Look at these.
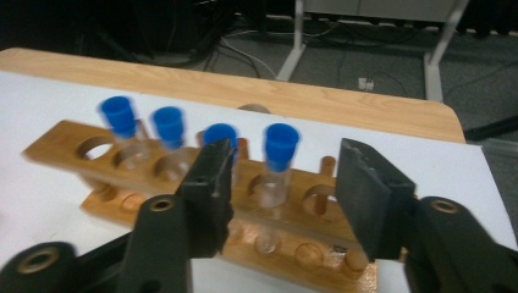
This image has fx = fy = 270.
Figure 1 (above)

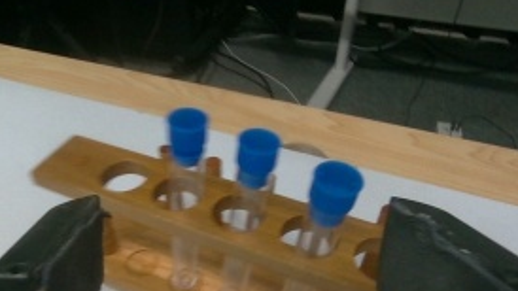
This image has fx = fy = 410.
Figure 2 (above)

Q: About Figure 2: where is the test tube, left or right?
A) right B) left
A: A
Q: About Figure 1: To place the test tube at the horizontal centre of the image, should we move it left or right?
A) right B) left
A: A
